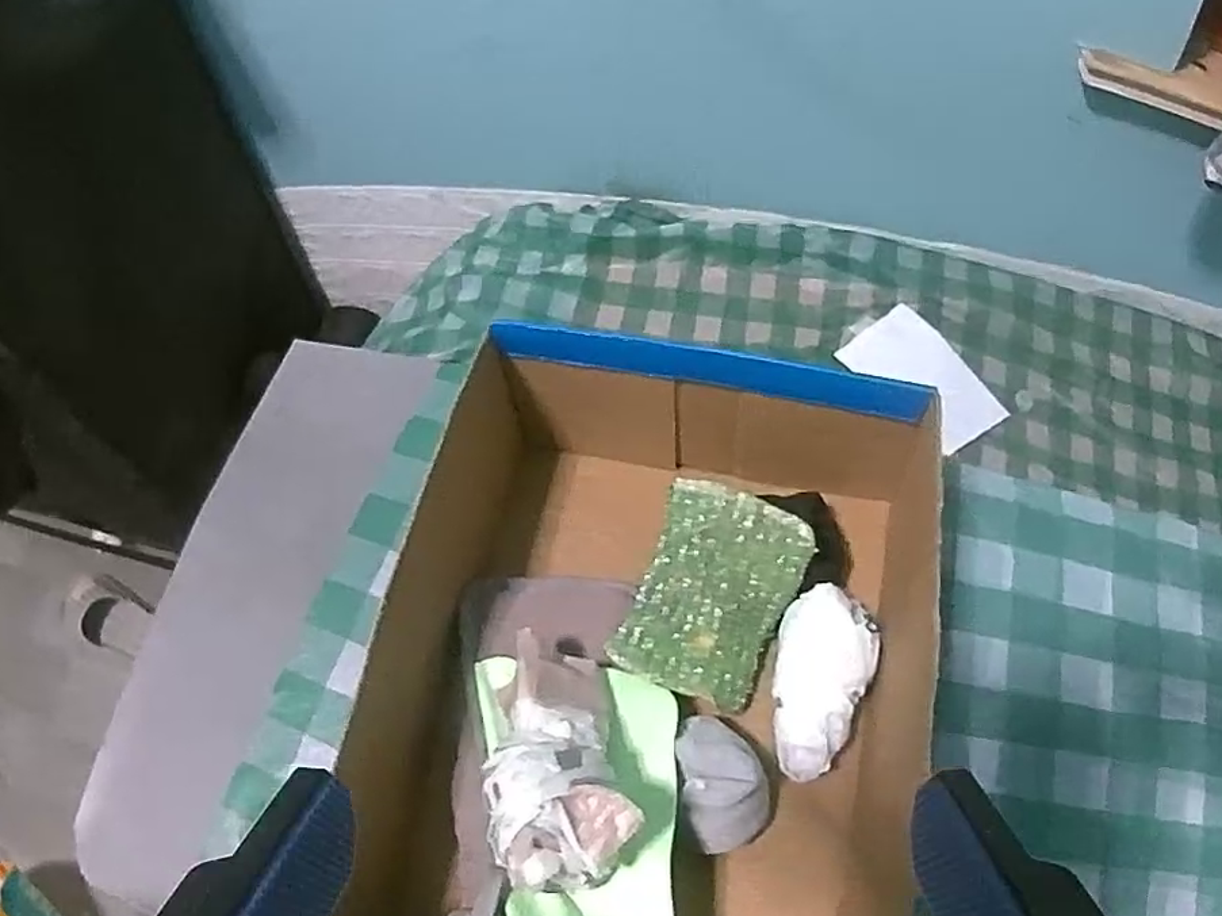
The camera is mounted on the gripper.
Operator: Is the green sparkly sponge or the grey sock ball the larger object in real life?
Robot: green sparkly sponge
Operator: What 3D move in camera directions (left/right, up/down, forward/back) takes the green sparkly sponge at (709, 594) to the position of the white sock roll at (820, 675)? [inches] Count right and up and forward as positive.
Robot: +2.0, -1.5, -1.0
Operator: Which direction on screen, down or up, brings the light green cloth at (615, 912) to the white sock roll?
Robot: up
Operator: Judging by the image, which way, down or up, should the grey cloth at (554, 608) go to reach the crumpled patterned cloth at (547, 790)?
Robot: down
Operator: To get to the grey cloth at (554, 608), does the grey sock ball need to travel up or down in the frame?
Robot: up
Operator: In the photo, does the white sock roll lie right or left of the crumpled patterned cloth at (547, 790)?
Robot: right
